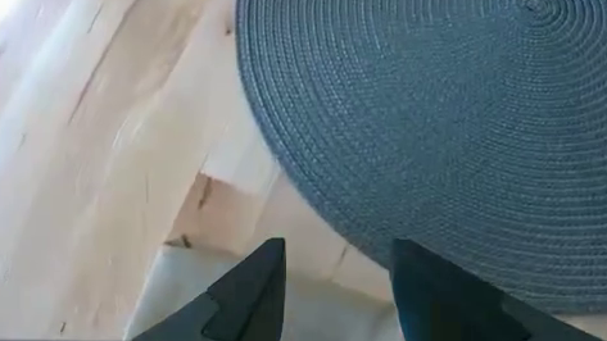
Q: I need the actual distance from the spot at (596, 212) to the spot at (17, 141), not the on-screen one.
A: About 34.3 centimeters
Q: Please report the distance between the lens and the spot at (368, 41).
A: About 26.6 centimeters
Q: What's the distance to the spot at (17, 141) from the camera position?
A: About 25.2 centimeters
